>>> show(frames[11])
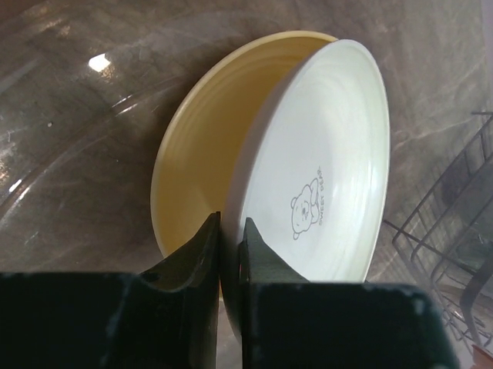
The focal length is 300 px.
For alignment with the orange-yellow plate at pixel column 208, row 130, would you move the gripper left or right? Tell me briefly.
Pretty sure it's left.
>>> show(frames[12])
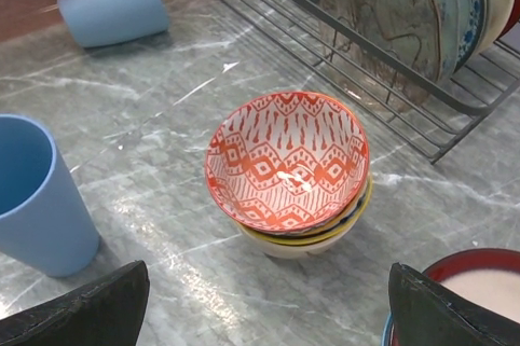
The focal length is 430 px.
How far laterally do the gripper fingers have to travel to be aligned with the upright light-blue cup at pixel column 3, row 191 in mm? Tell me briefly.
My estimate is 214 mm to the left.
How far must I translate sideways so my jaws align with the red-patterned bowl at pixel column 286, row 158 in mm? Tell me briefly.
8 mm to the right, more or less.
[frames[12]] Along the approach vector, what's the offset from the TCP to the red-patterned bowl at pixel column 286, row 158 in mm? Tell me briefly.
185 mm along the approach axis.
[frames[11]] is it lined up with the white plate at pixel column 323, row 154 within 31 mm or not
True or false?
False
